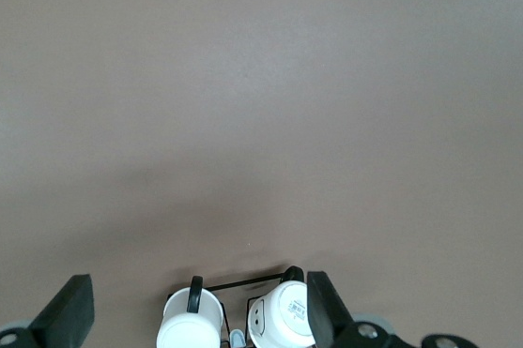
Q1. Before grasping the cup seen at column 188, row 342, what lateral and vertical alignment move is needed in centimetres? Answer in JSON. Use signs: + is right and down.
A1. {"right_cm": -3.6, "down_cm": 24.2}

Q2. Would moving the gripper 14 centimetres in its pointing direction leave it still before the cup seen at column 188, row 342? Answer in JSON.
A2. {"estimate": true}

